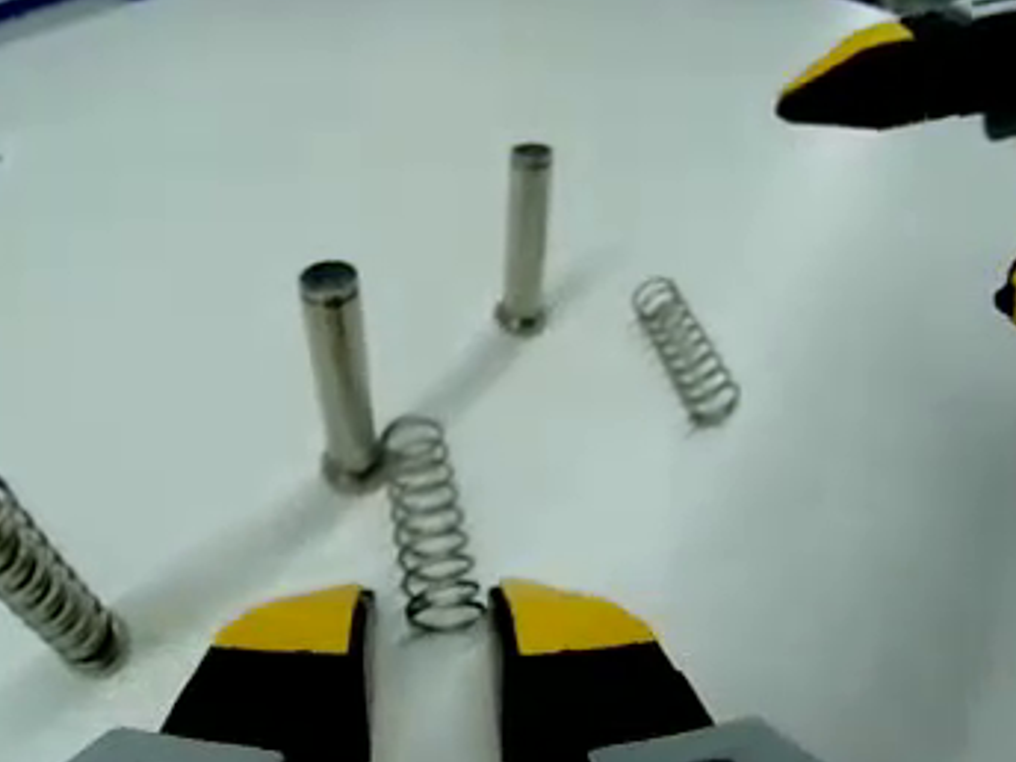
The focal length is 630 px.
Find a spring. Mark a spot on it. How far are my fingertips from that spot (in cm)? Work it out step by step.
Where the fingertips would meet: pixel (435, 586), depth ≈ 11.6 cm
Spring: pixel (432, 527), depth ≈ 13.7 cm
Forward = object depth − fingertip depth = 13.7 − 11.6 = 2.1 cm
Right of the fingertips ≈ 0.0 cm
Down from the fingertips ≈ -0.5 cm
Distance = √(forward² + right² + down²) = √(2.1² + 0.0² + (-0.5)²) = 2.2 cm
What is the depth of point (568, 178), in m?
0.281
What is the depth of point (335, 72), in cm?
42.8
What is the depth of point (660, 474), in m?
0.147
